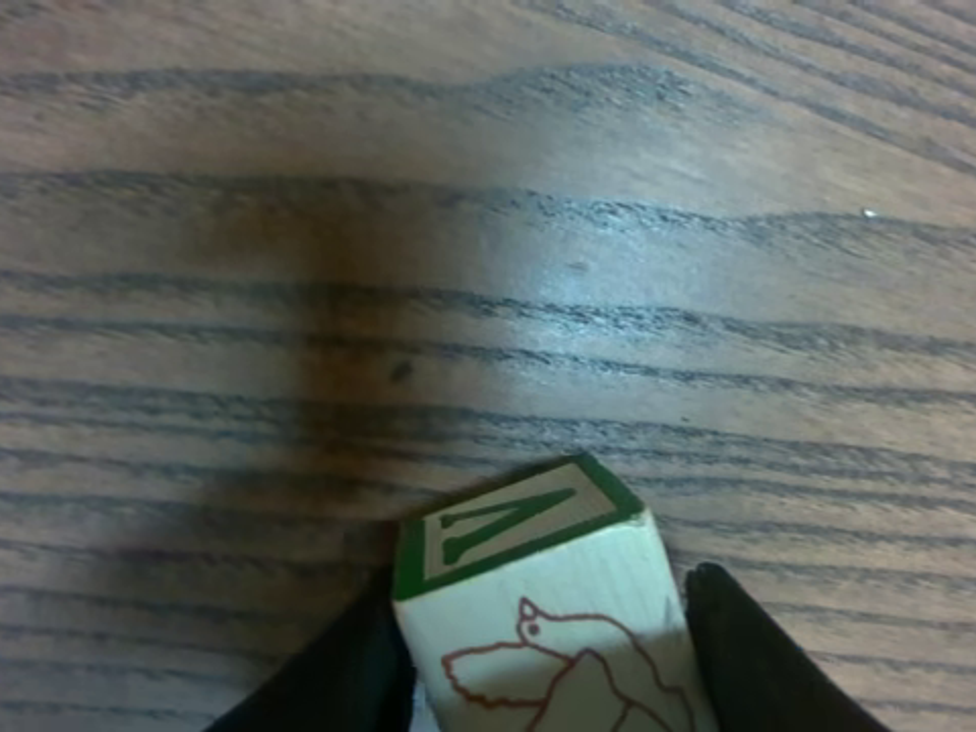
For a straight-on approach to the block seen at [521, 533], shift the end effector 0.2 centimeters to the left and 1.7 centimeters up.
